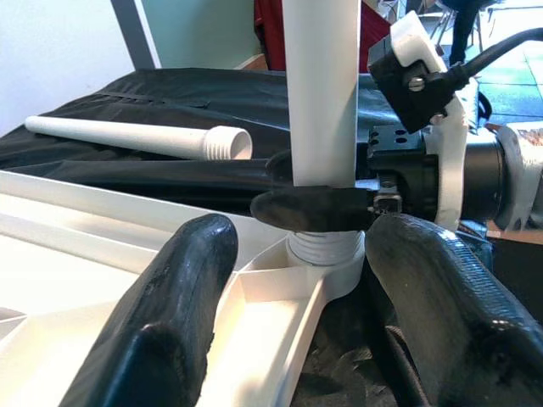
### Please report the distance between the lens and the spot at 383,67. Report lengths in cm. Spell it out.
fifteen centimetres

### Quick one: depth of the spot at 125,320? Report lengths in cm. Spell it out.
six centimetres

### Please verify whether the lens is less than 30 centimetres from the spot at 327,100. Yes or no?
yes

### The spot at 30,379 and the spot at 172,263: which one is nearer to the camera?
the spot at 172,263

